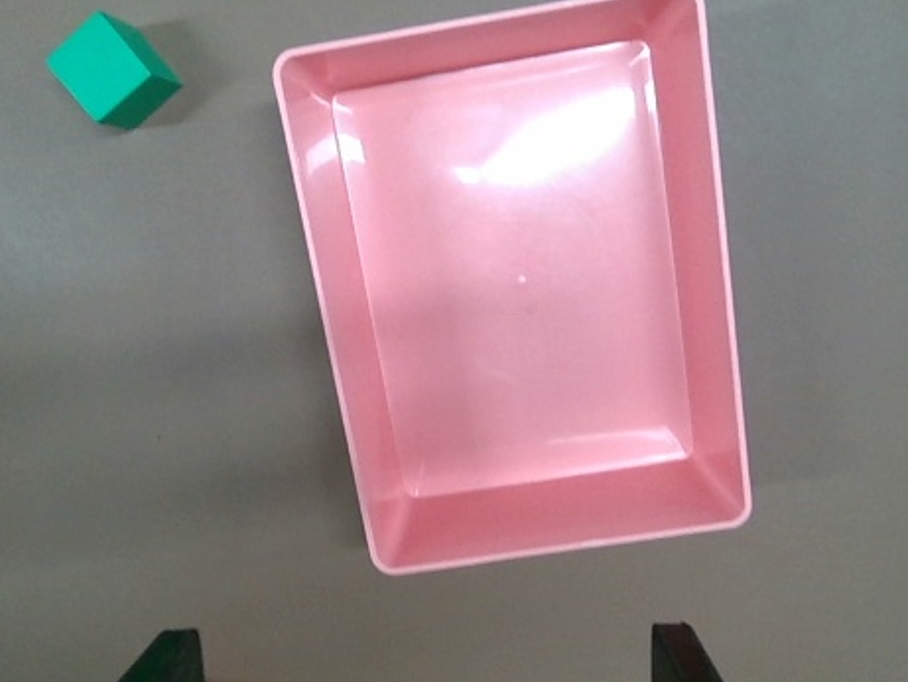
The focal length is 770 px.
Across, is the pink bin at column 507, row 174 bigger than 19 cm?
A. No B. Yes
B
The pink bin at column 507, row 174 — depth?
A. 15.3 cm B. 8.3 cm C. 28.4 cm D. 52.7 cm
D
